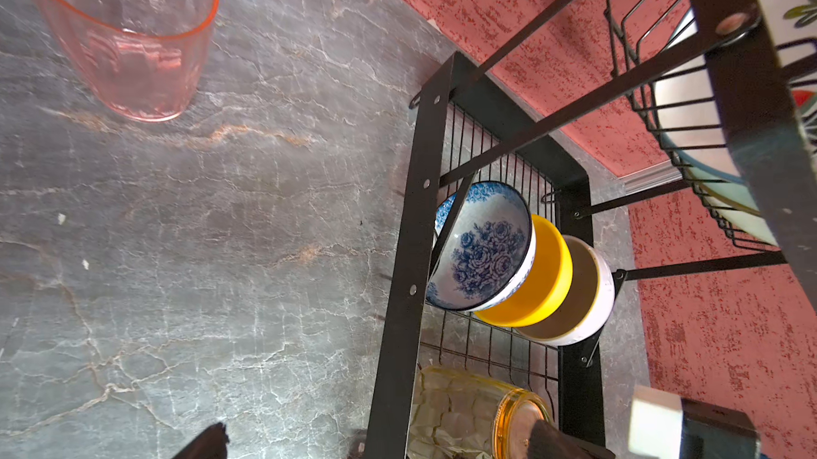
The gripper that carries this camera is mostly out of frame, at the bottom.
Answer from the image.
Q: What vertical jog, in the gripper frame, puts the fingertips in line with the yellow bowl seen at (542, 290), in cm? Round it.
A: Down 5 cm.
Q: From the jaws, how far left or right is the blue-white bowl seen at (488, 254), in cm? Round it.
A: Right 11 cm.
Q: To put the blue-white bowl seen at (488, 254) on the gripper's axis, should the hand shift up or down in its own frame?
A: Down.
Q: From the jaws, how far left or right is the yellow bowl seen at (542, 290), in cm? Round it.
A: Right 15 cm.
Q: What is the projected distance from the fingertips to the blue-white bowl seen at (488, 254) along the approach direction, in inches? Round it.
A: 9 in.
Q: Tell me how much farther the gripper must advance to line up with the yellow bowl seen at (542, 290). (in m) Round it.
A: 0.17 m.
